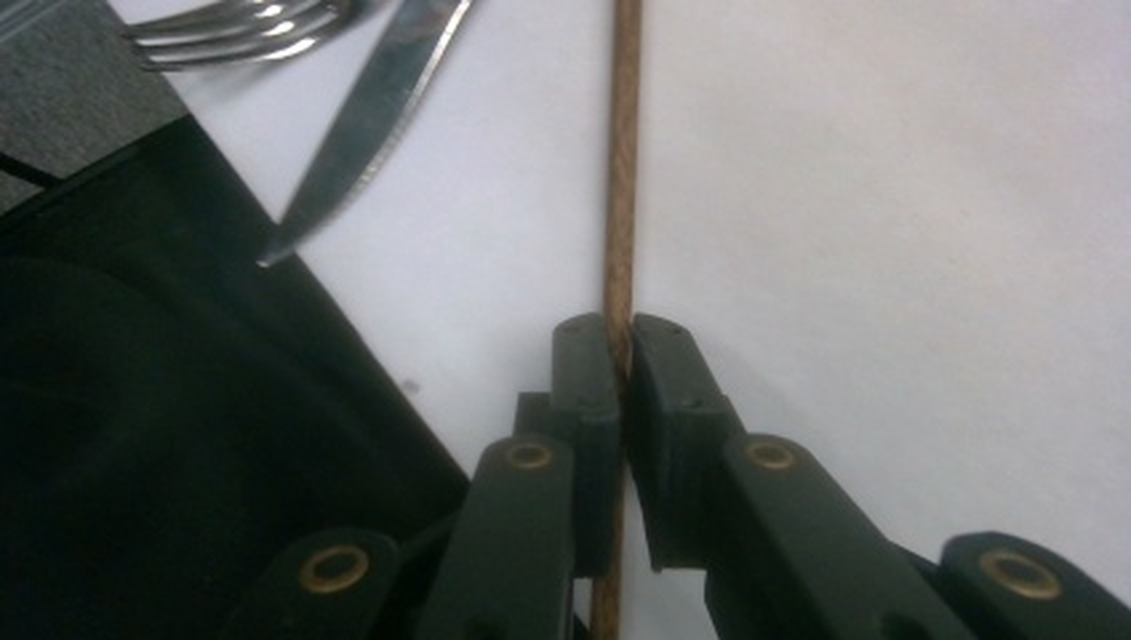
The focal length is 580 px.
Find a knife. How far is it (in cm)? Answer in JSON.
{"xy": [390, 86], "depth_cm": 12.9}
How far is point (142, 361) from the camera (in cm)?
16.8
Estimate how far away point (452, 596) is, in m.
0.05
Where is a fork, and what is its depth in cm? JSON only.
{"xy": [230, 33], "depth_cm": 13.4}
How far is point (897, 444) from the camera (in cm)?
11.0
